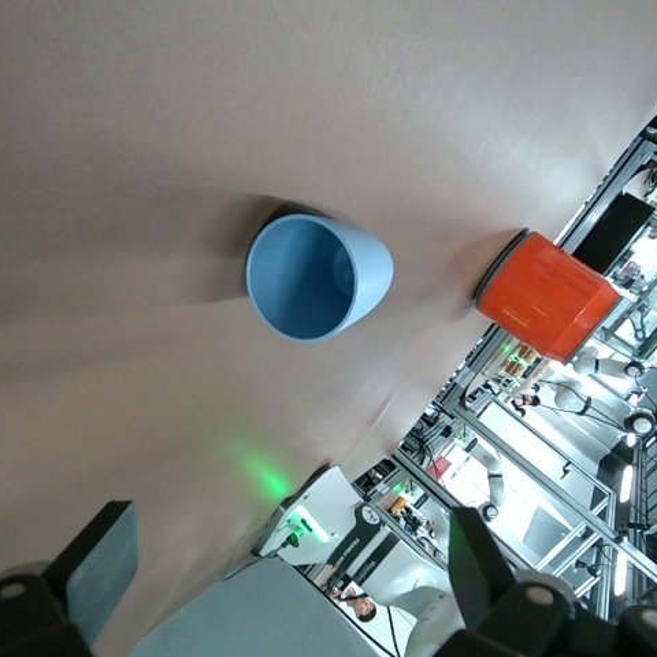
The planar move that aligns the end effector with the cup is 0 cm right and 8 cm up.
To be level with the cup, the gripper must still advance 24 cm.
